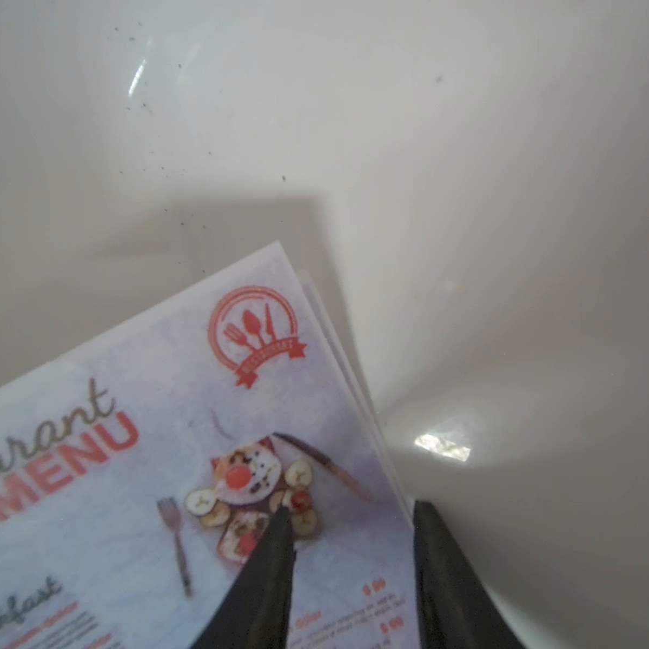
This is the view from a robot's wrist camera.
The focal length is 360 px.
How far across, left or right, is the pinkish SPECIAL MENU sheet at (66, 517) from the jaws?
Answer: left: 7.3cm
